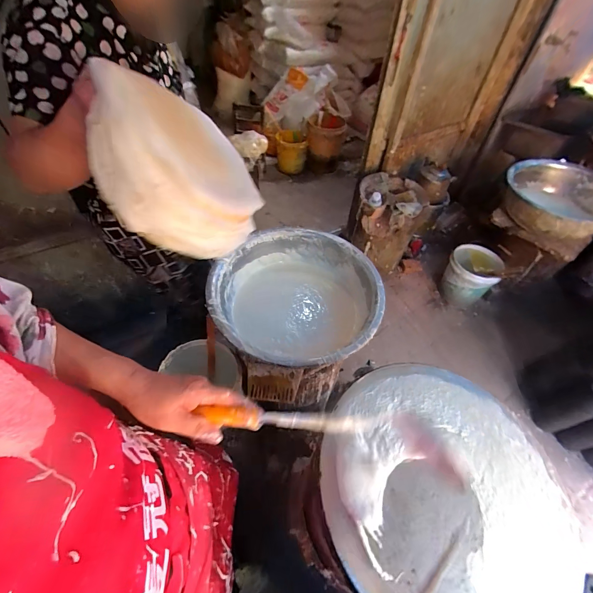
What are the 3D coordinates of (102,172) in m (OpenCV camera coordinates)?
(-0.283, -0.181, 0.442)

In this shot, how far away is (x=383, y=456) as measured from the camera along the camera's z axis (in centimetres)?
45.3

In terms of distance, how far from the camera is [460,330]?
1675mm

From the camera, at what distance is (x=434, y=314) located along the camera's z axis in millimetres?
1776

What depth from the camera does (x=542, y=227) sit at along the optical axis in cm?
141.5

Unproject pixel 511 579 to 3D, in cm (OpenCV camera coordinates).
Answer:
(27.9, 36.8, 39.2)

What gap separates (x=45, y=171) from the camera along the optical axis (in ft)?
2.082

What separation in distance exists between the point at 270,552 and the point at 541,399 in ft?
4.227

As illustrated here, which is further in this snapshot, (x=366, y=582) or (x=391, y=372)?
(x=391, y=372)

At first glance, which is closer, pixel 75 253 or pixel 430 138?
pixel 75 253

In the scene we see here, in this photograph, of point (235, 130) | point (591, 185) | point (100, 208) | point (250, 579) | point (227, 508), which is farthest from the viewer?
point (235, 130)

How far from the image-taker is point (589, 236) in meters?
1.394

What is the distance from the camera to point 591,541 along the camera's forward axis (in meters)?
1.121

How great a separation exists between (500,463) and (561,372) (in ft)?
3.577

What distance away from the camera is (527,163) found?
1599 mm

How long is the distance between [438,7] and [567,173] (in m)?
1.026

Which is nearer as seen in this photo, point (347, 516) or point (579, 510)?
point (347, 516)

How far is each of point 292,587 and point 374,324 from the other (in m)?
0.924

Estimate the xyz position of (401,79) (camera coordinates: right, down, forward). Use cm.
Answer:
(54.8, -113.0, 157.2)

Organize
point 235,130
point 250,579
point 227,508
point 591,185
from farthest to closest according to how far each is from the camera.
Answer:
point 235,130 → point 591,185 → point 250,579 → point 227,508

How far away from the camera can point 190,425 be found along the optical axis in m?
0.333

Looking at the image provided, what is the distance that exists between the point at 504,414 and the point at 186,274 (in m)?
0.898

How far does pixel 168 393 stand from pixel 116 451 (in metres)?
0.079
